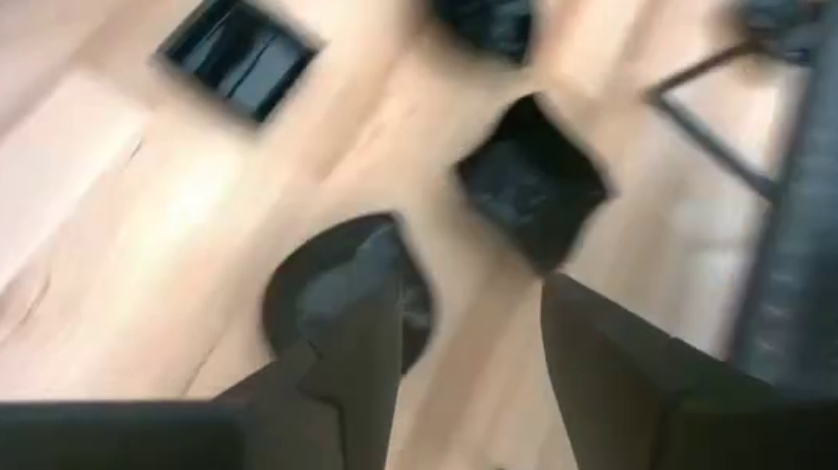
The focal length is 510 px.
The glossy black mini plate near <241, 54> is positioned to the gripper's left.
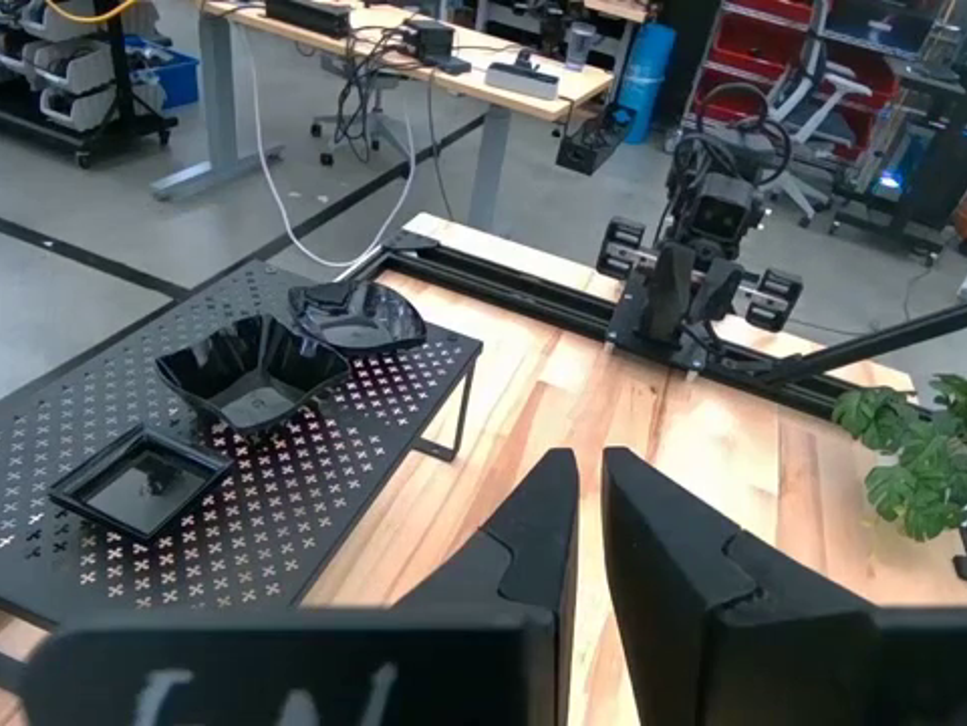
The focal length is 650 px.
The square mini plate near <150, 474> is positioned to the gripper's left.
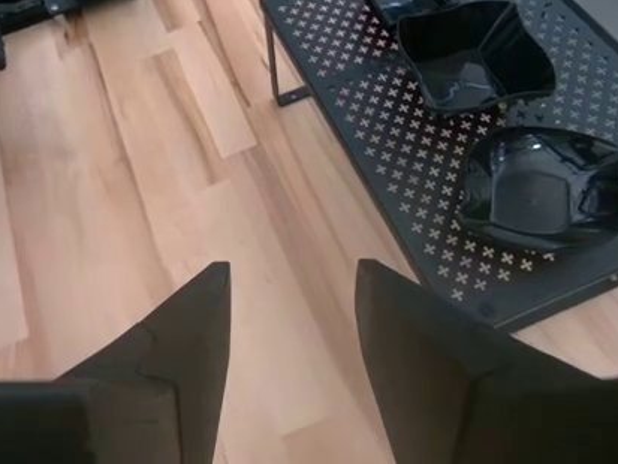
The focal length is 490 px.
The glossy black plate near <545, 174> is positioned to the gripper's right.
